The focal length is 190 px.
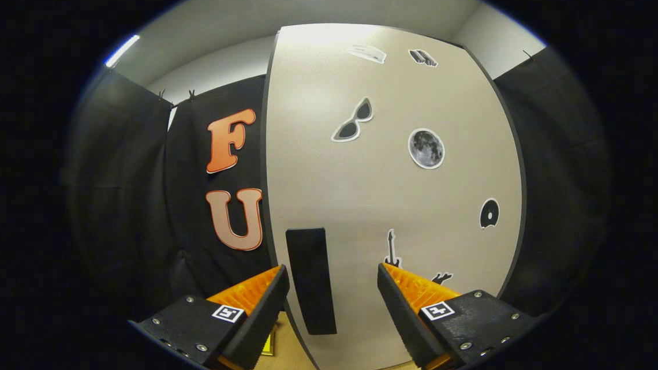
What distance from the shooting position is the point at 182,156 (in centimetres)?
74.2

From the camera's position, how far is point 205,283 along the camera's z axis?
665 millimetres

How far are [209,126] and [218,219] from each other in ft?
1.72

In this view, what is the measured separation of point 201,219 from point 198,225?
1.71 inches

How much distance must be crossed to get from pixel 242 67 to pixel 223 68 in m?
0.17

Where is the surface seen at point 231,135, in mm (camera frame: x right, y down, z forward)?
(-446, -257, 754)

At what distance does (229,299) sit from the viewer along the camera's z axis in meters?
0.08

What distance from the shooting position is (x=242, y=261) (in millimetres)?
710

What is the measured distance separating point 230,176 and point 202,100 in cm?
61.0

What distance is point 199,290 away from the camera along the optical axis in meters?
0.63

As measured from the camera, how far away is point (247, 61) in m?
0.89

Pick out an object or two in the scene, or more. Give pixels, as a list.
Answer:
- shut cabinet door (399, 204)
- dark handle (310, 280)

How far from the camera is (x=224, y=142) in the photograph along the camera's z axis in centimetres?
75.2

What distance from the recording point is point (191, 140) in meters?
0.76

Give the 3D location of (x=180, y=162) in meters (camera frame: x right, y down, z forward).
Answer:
(-0.751, -0.135, 0.736)
